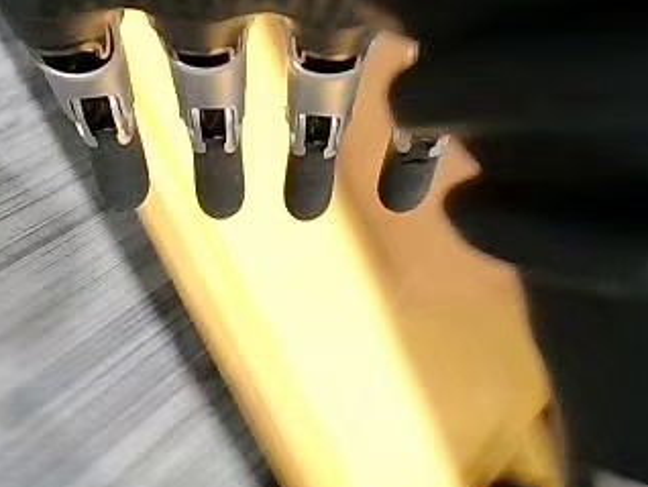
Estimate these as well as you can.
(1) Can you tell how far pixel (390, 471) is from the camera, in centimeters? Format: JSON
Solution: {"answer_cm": 51.9}
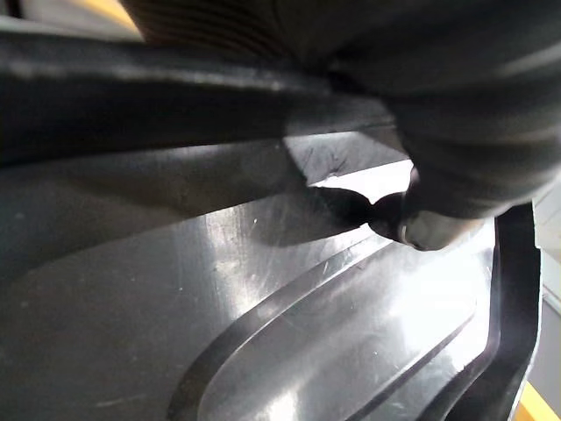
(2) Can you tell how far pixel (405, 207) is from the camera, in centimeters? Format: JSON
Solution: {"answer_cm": 8.3}
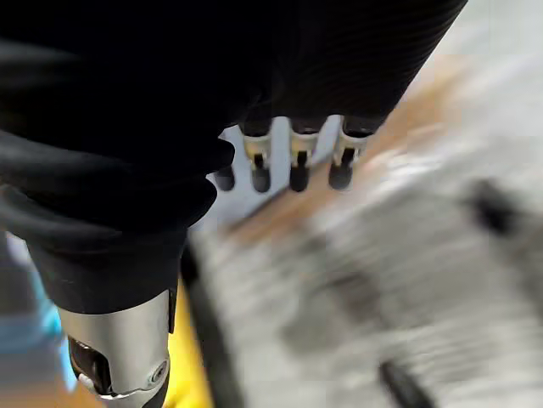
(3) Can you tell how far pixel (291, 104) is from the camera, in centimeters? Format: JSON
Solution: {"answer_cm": 7.8}
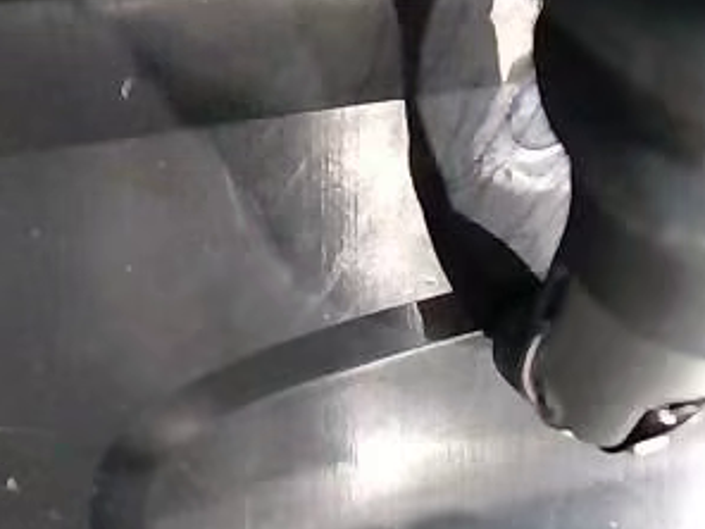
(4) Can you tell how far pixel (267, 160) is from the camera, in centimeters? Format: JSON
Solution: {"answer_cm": 10.4}
